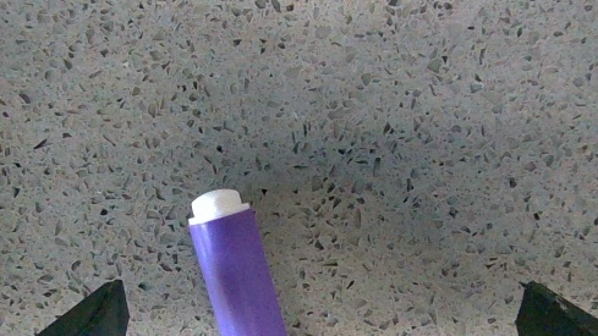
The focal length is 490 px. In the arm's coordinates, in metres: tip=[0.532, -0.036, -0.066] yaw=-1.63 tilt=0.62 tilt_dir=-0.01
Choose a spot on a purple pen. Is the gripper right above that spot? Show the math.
Purple pen: at (224, 233)
Going straight down, the gripper lands at: (310, 290)
Offset right in the picture ≈ -0.021 m
Offset up in the picture ≈ 0.014 m
Picture right, in the arm's axes = (cos(yaw), sin(yaw)) = (cos(-1.63), sin(-1.63)) = (-0.059, -0.998)
Picture up, in the arm's axes = (-sin(yaw), cos(yaw)) = (0.998, -0.059)
Move = offset right * picture right + offset up * picture up = -0.021 * (-0.059, -0.998) + 0.014 * (0.998, -0.059) = (0.015, 0.020) m
New position = tip + move = (0.532, -0.036) + (0.015, 0.020) = (0.547, -0.016) m
Length of the move = sqrt(0.015^2 + 0.020^2) = 0.025 m
Lined up (within 0.02 m)? 0.025 >= 0.02, so no
